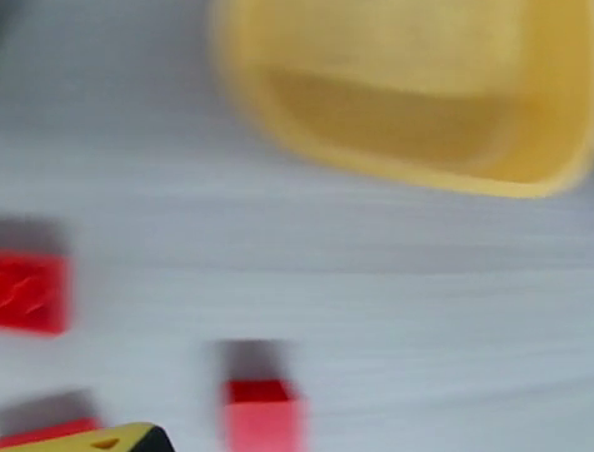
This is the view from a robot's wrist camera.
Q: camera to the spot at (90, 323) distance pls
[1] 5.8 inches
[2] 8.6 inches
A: 2
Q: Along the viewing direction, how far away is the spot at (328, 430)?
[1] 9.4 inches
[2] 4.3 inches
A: 1
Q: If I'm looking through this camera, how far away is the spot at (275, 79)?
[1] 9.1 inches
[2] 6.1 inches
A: 1
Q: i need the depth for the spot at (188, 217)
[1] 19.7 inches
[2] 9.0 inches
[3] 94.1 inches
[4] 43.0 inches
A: 2
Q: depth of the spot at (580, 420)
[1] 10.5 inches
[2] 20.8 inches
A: 1
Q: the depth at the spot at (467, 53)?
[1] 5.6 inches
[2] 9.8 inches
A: 2
